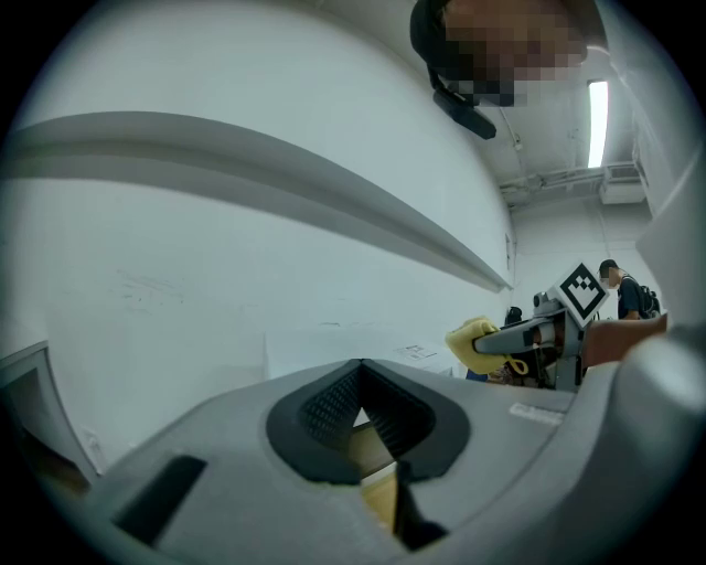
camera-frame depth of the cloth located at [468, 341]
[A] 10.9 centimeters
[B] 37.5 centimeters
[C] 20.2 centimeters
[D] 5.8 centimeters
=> C
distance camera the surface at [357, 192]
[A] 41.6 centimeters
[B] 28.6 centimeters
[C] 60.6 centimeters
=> C
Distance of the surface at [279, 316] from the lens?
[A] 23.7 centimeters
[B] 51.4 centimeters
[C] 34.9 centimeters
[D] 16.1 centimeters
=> B
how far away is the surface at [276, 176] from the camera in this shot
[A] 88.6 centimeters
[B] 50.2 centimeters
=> B
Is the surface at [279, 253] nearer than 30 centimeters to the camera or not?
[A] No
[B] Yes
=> A
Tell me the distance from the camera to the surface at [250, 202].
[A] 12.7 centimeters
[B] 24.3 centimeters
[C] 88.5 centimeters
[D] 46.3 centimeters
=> D
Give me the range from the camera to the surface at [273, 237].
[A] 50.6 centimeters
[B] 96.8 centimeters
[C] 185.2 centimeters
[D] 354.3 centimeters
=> A
